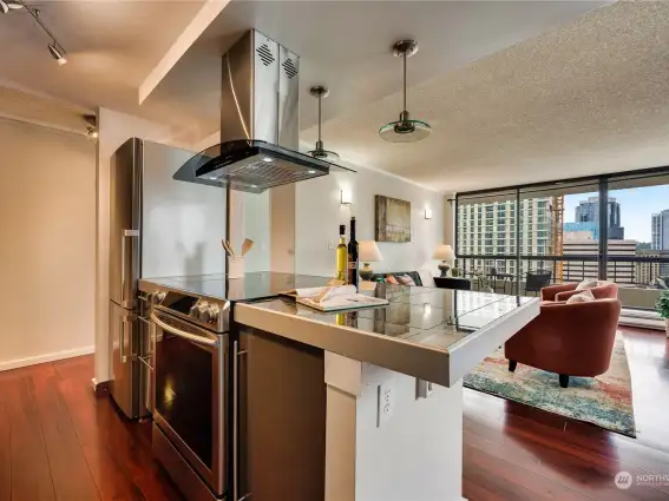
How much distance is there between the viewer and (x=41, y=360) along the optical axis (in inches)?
120

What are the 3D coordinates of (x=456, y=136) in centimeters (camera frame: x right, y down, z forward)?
(131, -124, 364)

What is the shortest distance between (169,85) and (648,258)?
6.66m

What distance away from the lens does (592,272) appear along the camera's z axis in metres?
5.61

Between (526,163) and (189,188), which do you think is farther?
(526,163)

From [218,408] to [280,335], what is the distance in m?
0.44

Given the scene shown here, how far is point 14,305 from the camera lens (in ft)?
9.62

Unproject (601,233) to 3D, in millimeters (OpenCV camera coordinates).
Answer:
(4313, -268, 5538)

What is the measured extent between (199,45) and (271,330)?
1.51 meters

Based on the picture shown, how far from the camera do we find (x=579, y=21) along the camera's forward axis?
1836mm

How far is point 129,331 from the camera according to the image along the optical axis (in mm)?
2127

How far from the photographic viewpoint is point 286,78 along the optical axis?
68.8 inches

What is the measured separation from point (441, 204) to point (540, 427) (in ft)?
17.8

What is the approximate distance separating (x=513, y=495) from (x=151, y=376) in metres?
1.91

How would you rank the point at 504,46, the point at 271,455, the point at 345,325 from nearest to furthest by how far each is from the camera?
the point at 345,325 → the point at 271,455 → the point at 504,46

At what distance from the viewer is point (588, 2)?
4.57ft

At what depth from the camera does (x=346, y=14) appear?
1458 mm

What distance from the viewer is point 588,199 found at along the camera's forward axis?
571 cm

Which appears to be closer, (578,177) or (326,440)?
(326,440)

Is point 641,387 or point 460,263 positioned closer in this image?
point 641,387

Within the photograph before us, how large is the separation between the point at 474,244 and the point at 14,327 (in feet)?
23.4

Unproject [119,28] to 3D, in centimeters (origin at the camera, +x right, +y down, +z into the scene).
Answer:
(-113, -117, 172)

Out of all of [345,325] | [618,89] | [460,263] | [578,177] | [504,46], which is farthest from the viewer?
[460,263]
